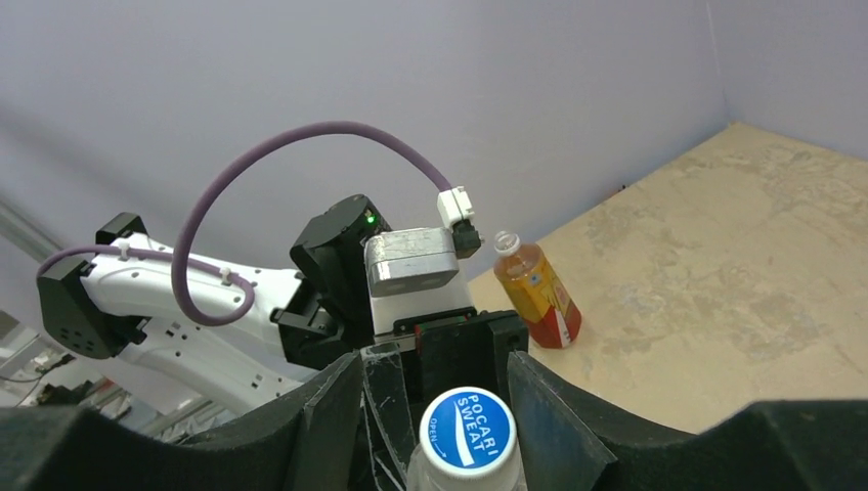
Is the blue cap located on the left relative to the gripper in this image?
No
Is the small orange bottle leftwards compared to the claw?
No
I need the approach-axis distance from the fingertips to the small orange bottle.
282 mm forward.
